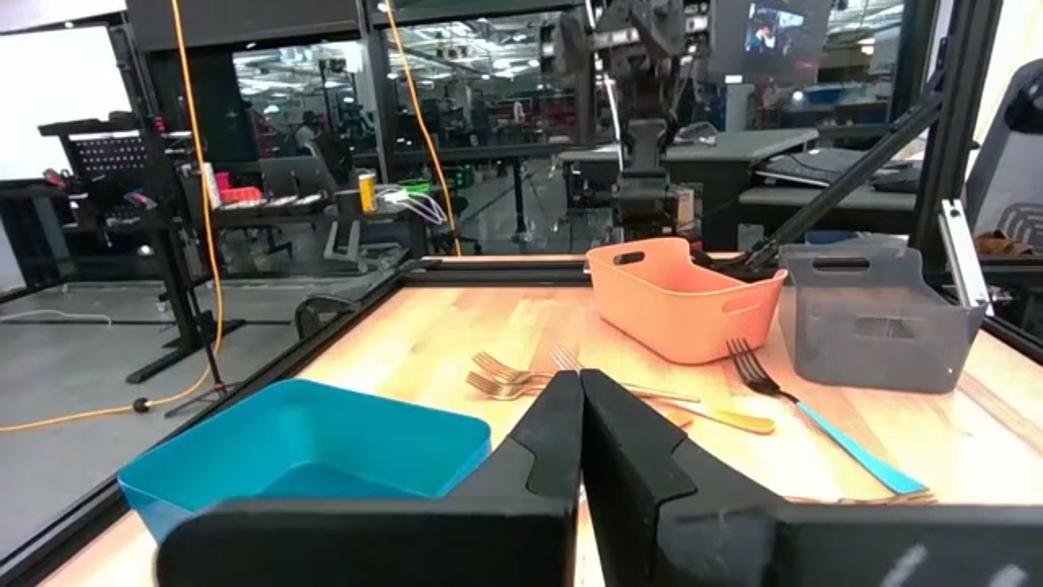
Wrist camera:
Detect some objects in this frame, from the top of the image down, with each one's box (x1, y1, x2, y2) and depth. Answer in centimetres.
1. computer monitor: [707, 0, 831, 86]; 108.3 cm
2. office chair: [305, 132, 357, 189]; 313.7 cm
3. office chair: [323, 220, 407, 274]; 310.8 cm
4. gray plastic basket: [781, 245, 986, 393]; 46.5 cm
5. office chair: [293, 294, 359, 341]; 66.8 cm
6. fork with blue handle: [727, 339, 929, 496]; 48.6 cm
7. teal plastic bin: [117, 380, 491, 541]; 39.4 cm

